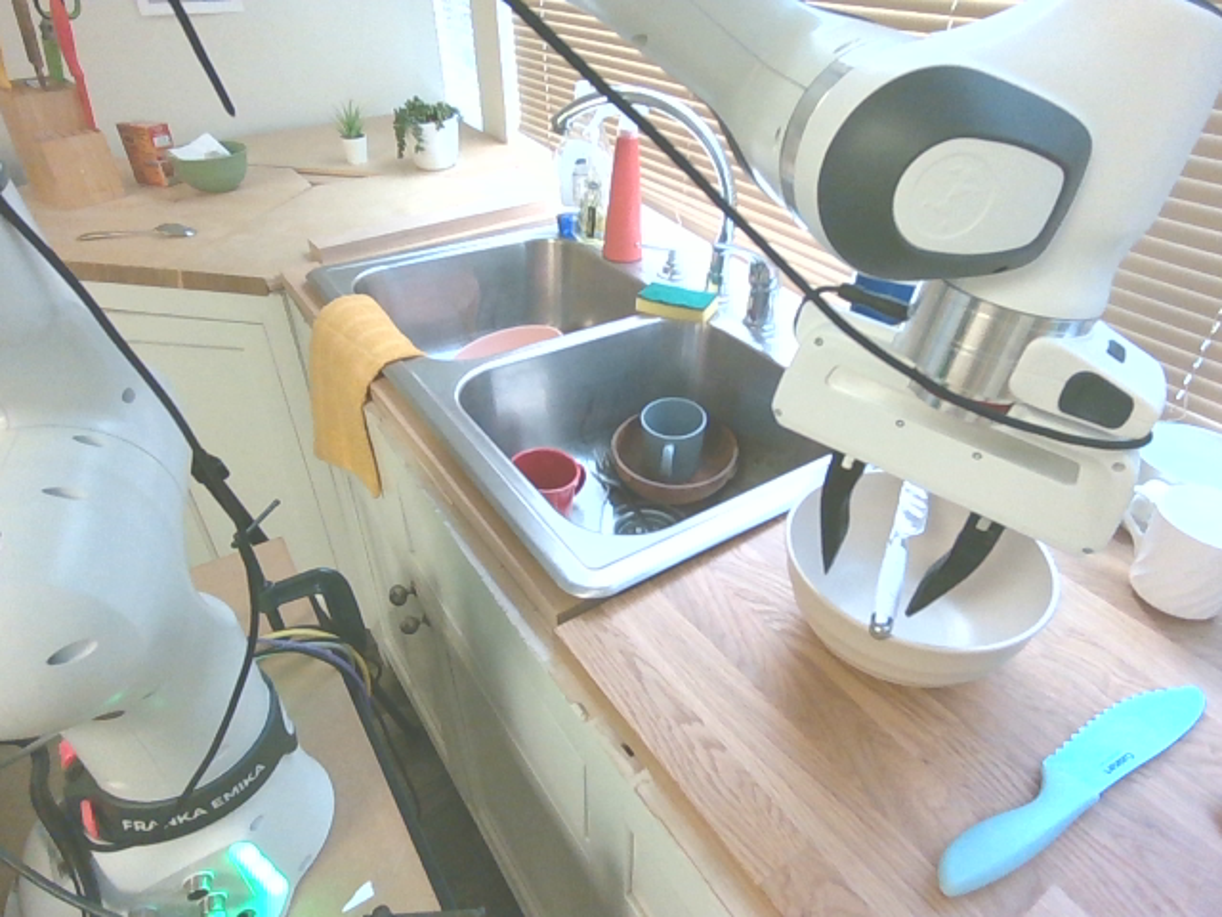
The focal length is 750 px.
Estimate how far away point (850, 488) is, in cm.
47.8
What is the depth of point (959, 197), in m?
0.297
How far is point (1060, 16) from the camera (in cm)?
29.3
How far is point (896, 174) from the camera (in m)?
0.292
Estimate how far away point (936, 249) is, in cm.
30.9
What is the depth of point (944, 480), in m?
0.432
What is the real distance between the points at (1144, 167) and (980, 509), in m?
0.194
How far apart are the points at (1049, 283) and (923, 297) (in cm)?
6.0
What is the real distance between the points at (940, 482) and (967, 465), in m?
0.019
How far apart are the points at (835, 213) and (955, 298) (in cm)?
9.8
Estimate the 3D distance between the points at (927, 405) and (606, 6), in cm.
26.5
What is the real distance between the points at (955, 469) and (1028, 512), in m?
0.043
